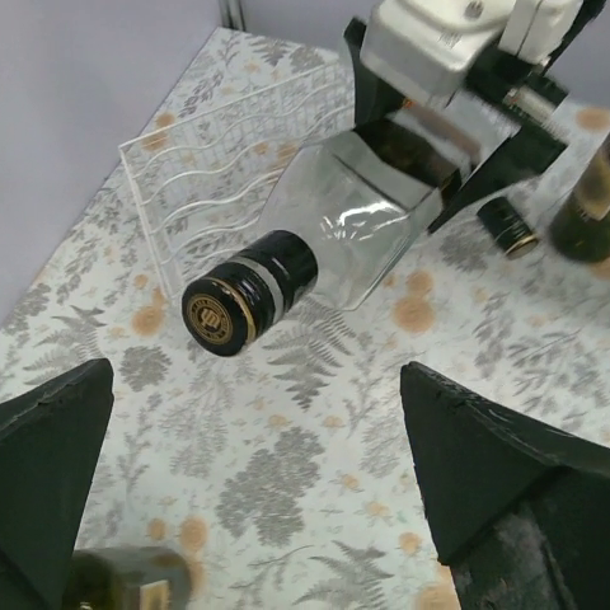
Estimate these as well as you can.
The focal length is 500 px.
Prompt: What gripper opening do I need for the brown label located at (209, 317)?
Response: Roughly 0.7 inches.

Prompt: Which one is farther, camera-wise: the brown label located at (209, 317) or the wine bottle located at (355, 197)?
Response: My answer is the wine bottle.

